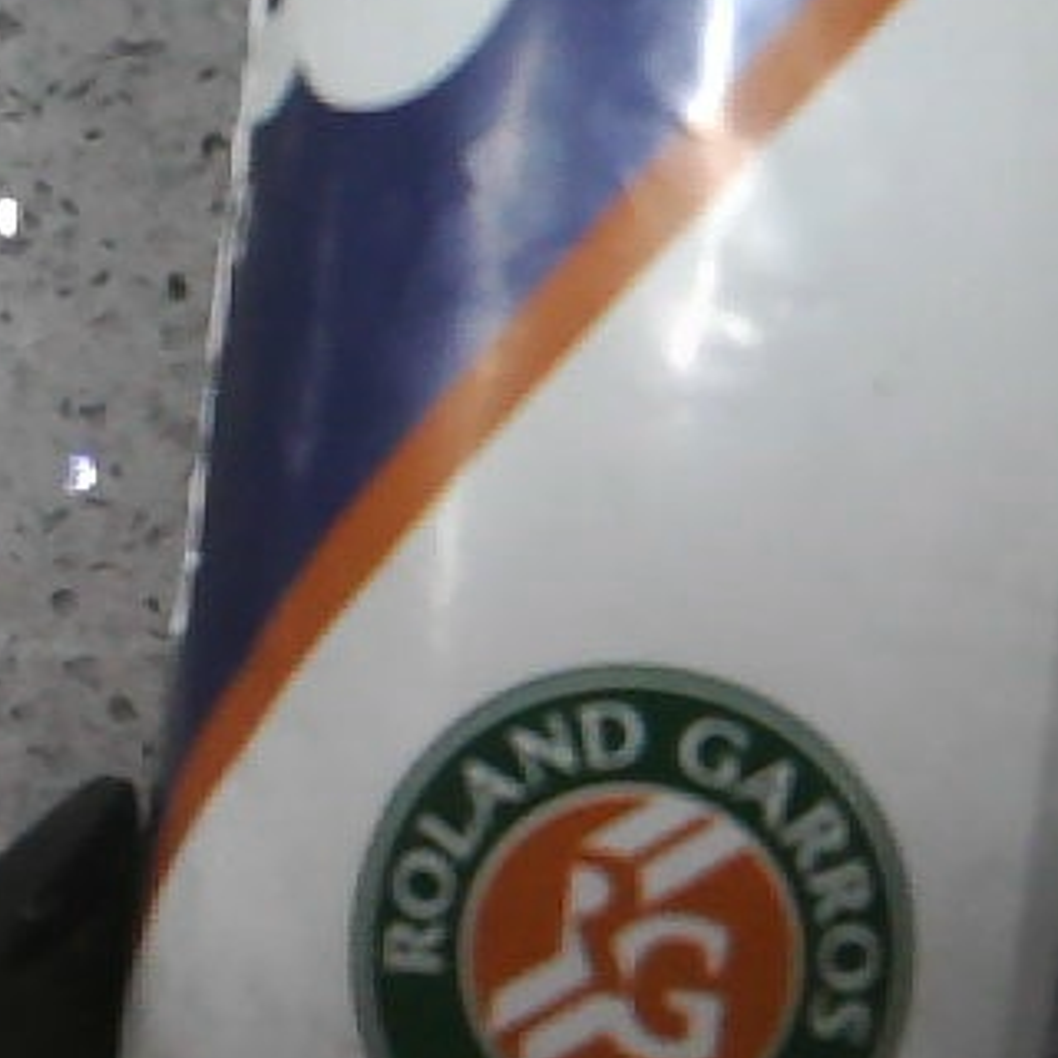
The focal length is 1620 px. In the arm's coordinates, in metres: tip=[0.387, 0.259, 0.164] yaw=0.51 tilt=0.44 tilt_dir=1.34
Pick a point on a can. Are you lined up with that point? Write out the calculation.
Can: at (649, 345)
Spot straight below the gripper: (474, 756)
Gap right in the image ≈ -0.009 m (measured in the arm's xy plane; from this camera angle, the point appears right of the landing spot)
Gap up in the image ≈ 0.038 m
Image right, in the arm's axes = (cos(yaw), sin(yaw)) = (cos(0.51), sin(0.51)) = (0.873, 0.488)
Image up, in the arm's axes = (-sin(yaw), cos(yaw)) = (-0.488, 0.873)
Move = gap right × image right + gap up × image up = -0.009 × (0.873, 0.488) + 0.038 × (-0.488, 0.873) = (-0.026, 0.029) m
New position = tip + move = (0.387, 0.259) + (-0.026, 0.029) = (0.361, 0.288) m
Distance to move = √((-0.026)² + 0.029²) = 0.039 m
Lined up (within 0.02 m)? 0.039 ≥ 0.02, so no
